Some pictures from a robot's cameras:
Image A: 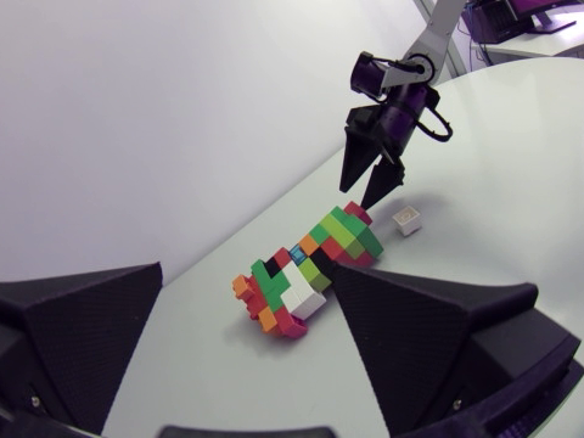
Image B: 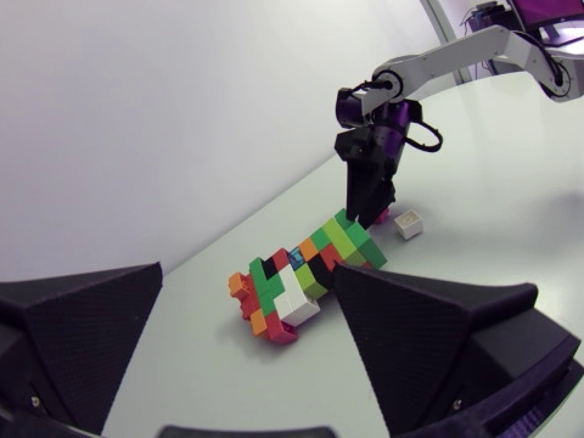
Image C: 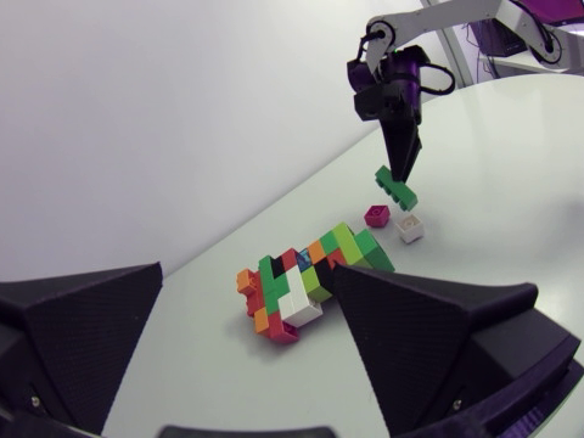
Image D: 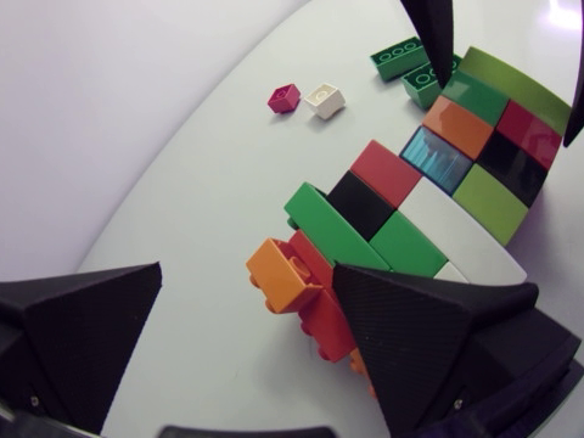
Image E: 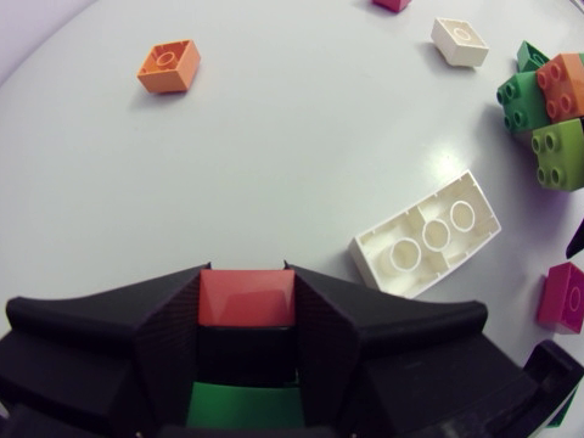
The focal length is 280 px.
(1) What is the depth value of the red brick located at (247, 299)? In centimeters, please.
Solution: 8.7 centimetres
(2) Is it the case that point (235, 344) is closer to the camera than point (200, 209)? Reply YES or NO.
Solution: YES
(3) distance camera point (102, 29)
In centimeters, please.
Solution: 20.8 centimetres
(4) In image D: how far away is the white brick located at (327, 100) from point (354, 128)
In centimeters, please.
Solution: 4.3 centimetres
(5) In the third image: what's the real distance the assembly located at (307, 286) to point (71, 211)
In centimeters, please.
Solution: 57.5 centimetres
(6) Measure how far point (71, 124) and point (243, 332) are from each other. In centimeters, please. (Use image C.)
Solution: 58.6 centimetres
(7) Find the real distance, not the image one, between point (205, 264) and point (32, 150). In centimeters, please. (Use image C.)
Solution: 51.8 centimetres
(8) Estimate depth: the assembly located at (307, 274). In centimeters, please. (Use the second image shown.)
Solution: 32.9 centimetres
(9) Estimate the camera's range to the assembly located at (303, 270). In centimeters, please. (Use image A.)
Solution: 34.4 centimetres
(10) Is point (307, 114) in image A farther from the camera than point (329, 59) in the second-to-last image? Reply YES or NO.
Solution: YES
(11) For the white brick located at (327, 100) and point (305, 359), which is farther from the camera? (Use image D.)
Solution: the white brick located at (327, 100)
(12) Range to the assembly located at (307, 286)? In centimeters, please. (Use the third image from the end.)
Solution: 32.2 centimetres
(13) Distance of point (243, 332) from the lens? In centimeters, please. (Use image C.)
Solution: 36.5 centimetres
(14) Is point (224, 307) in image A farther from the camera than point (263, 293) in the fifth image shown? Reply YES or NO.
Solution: YES
